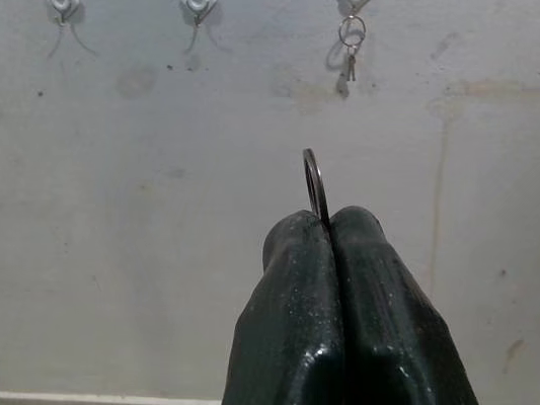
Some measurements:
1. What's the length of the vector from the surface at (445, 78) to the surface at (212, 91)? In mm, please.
379mm
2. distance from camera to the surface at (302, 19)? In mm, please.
631mm
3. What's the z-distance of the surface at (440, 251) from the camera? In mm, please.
763mm
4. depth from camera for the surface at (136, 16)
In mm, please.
660mm
